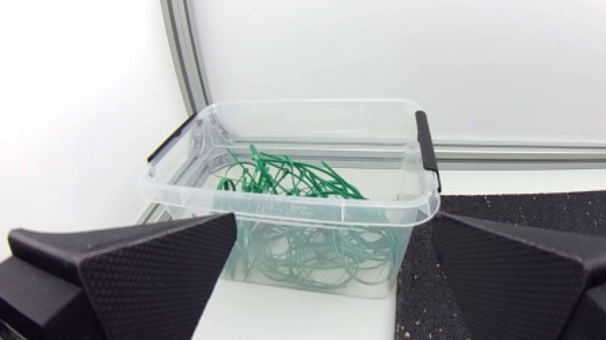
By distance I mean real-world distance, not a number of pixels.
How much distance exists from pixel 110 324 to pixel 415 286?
0.338 metres

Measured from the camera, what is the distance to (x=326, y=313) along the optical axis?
0.327 metres

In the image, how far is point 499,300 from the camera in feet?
0.204

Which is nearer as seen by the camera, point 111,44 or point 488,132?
point 111,44

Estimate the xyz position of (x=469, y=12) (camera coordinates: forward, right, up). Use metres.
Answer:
(0.377, 0.254, 0.239)

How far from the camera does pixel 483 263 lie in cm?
7.1

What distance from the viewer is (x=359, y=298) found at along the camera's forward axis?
337mm

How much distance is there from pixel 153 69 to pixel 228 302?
1.240 feet

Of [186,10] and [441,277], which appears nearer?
[441,277]

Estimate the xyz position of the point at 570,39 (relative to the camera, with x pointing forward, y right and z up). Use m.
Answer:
(0.338, 0.450, 0.212)

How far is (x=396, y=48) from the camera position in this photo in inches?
17.58

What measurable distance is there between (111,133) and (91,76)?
8.9 centimetres

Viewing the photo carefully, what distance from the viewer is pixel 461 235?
8.3cm

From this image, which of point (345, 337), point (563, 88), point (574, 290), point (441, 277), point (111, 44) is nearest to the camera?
point (574, 290)

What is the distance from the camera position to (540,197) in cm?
38.2

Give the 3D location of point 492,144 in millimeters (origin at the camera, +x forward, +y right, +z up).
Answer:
(481, 343, 41)

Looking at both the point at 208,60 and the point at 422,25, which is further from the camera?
the point at 208,60

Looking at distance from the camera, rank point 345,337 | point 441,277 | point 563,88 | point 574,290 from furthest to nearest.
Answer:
point 563,88, point 441,277, point 345,337, point 574,290

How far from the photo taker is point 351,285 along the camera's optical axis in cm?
31.8

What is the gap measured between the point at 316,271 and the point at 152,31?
0.444 m

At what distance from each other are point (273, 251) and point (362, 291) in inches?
4.46

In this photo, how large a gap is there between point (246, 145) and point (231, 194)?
0.572 ft

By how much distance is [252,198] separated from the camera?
0.788 ft
